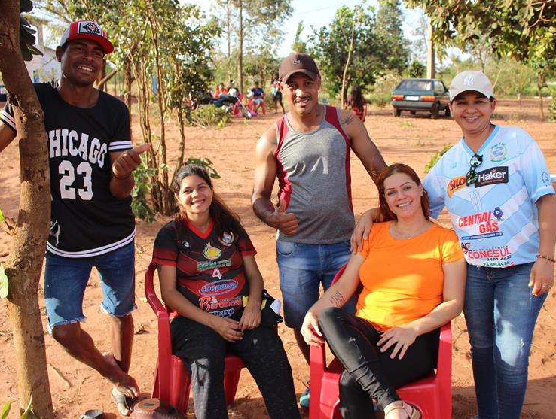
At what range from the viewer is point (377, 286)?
2.88 m

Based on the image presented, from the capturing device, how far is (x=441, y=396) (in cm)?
255

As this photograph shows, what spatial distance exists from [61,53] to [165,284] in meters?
1.25

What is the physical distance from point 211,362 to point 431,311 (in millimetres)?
1059

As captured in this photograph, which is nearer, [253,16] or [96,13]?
[96,13]

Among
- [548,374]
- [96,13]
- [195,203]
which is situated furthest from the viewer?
[96,13]

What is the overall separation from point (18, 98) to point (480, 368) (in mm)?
2425

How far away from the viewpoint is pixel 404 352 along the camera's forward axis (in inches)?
102

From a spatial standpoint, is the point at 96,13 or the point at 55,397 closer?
the point at 55,397

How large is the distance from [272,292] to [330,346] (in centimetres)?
248

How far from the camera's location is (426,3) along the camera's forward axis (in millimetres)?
6569

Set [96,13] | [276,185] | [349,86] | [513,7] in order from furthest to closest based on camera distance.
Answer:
[349,86] > [276,185] > [96,13] > [513,7]

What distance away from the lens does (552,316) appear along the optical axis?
4.47 meters

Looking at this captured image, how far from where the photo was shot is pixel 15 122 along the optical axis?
2496mm

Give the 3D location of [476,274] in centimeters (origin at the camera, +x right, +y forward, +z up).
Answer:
(93, 275, -31)

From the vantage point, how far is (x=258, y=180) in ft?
10.5

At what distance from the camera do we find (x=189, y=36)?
21.5 feet

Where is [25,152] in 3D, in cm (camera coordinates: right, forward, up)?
(-104, 245, 24)

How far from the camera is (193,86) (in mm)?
6915

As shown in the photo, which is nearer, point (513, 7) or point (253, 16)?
point (513, 7)

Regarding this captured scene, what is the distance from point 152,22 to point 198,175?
11.8 feet

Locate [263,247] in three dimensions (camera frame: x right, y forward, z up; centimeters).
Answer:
(-16, 626, -40)

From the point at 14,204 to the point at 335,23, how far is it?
18199 millimetres
